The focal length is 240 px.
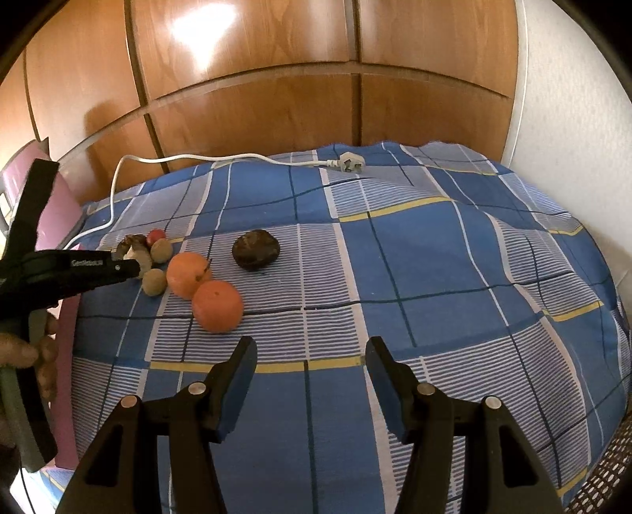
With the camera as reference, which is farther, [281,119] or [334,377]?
[281,119]

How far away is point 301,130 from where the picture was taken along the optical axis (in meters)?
0.380

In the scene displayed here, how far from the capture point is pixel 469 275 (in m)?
0.193

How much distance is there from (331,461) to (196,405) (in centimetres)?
9.0

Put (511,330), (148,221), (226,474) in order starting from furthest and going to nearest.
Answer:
(148,221)
(511,330)
(226,474)

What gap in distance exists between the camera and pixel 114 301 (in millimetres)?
197

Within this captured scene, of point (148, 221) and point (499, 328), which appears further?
point (148, 221)

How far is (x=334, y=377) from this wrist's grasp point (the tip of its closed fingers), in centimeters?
3.6

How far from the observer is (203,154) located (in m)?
0.388

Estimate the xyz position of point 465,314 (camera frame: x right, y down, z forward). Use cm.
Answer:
(12.6, 3.1, 16.7)

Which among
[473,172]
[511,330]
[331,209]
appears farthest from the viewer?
[473,172]

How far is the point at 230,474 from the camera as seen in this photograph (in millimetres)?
103

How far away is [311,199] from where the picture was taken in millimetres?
270

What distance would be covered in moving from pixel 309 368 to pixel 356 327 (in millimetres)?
45

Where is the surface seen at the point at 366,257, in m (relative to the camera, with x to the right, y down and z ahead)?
(0.050, -0.016, 0.214)

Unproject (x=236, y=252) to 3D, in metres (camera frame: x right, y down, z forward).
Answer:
(-0.066, -0.021, 0.208)

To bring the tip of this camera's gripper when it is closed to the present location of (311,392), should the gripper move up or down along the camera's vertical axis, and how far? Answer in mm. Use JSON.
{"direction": "down", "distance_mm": 36}

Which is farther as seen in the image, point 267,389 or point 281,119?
point 281,119

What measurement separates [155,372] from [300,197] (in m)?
0.235

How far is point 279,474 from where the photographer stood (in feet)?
0.343

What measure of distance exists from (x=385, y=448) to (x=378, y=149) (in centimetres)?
43.1

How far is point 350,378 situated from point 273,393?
0.050 meters

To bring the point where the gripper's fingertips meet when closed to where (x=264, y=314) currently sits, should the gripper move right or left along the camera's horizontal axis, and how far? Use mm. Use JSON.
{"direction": "left", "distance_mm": 36}

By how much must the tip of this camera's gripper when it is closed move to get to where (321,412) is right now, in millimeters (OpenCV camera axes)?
(5, 46, 2)

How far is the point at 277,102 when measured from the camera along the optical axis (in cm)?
33.5

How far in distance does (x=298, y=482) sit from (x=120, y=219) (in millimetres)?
427

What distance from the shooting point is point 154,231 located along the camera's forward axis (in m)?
0.236
